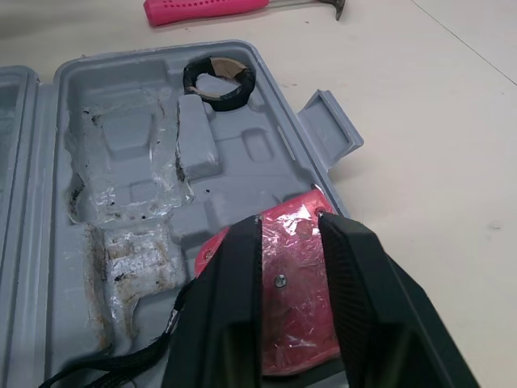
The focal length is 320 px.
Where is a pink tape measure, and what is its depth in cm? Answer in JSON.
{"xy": [283, 316], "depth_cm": 10.4}
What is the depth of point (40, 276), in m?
0.122
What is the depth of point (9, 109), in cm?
18.7
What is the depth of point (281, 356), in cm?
9.9
